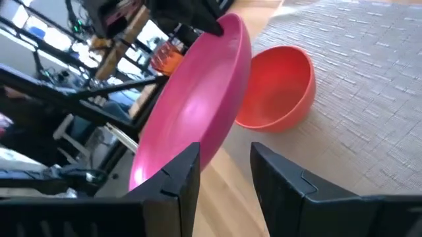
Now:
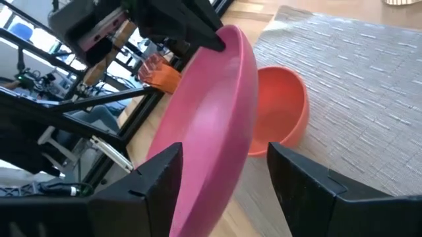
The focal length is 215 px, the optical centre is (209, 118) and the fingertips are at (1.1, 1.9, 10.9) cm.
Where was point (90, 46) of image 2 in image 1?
[112, 21]
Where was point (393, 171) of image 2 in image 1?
[397, 139]
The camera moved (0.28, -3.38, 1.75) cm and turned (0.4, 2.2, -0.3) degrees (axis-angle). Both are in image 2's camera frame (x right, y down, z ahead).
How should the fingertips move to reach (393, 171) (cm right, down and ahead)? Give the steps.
Match in image 1: (397, 139)
Lens distortion: small
Corrected for the turn = (397, 139) rotated by (-0.4, -2.2, 0.3) degrees = (383, 141)
Shift in y = 141 - 171 = -30 px
Pixels from centre = 141 - 118 = 23 px
Depth = (focal length * move down - pixels from centre * move ahead) / shift = (215 * (-3.38) - 23 * 1.75) / (-30) = (-726.7 - 40.25) / (-30) = -766.95 / (-30) = 25.6 cm
Right of the camera: about 22.2 cm
Down from the camera: about 6.4 cm
From the fingertips = (right, down, depth) - fingertips = (22.2, 6.4, 25.6) - (1.1, 1.9, 10.9) = (21.1, 4.5, 14.7) cm
Between the fingers? no
